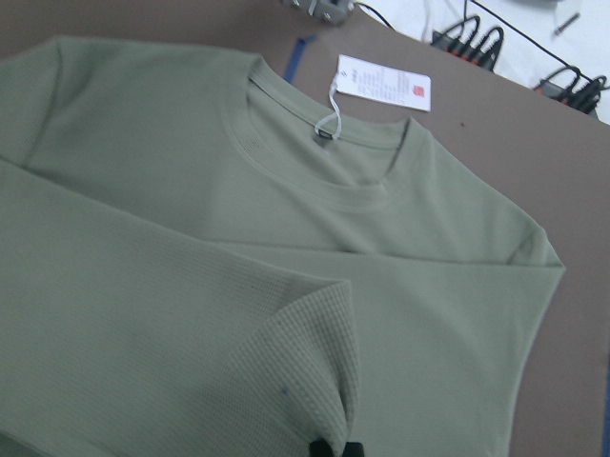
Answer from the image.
For this image, determine the depth of the spot at pixel (271,325). Report lengths in centimeters. Roughly is fine. Reply in plain English.
Answer: About 17 centimeters from the camera.
Tell me if the spot at pixel (574,57) is nearer to the camera than 90 centimeters.
Answer: Yep
Where along the depth axis is the spot at pixel (506,346), counting from the camera? Report lengths in centimeters. Roughly is fine. Reply in plain English.
Answer: 41 centimeters.
Is the spot at pixel (200,231) set back farther from the camera than the spot at pixel (524,205)?
Answer: Nope
I'm checking: the spot at pixel (462,373) further than 80 centimeters from the camera?
Answer: Nope
The spot at pixel (397,198) is how far from the camera? Report lengths in centimeters. Roughly is fine. Reply in plain English.
Answer: Somewhere near 42 centimeters.
